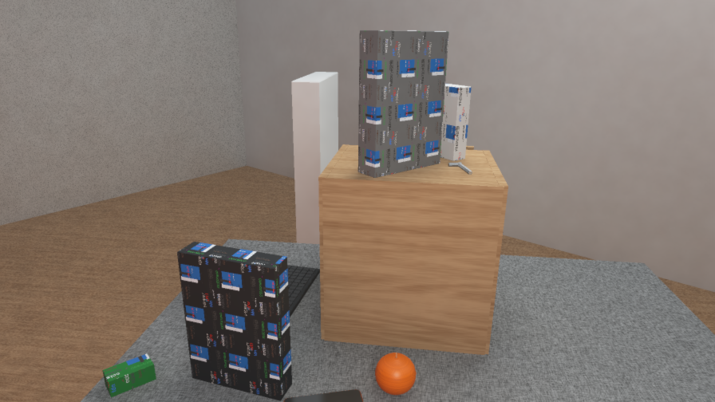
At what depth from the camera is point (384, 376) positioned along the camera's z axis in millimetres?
934

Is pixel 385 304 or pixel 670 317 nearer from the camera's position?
pixel 385 304

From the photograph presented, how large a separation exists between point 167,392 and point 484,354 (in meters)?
0.672

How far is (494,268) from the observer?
1014mm

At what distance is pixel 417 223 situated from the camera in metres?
1.004

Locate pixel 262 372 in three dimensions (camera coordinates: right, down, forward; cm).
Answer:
(-18.3, 33.0, 93.3)

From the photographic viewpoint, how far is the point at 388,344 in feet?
3.637

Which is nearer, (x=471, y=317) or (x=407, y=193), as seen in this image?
(x=407, y=193)

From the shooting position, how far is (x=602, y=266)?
4.948 feet

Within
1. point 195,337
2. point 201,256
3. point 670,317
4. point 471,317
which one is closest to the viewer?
point 201,256

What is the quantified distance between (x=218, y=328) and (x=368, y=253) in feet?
1.105

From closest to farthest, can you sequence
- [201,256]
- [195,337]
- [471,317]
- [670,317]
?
[201,256], [195,337], [471,317], [670,317]

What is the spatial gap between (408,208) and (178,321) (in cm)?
64.6

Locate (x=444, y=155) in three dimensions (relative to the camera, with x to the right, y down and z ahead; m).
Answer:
(0.207, -0.108, 1.164)

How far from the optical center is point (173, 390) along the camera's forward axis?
38.06 inches

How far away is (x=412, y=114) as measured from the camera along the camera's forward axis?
102.1 cm

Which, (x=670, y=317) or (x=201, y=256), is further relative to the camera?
(x=670, y=317)

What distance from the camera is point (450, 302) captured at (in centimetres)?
105.3

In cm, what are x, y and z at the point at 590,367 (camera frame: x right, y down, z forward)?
(50.1, 35.9, 104.8)

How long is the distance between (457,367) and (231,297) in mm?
502

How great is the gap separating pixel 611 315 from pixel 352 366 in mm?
693

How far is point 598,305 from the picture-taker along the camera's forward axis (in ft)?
4.219

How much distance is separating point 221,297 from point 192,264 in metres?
0.081
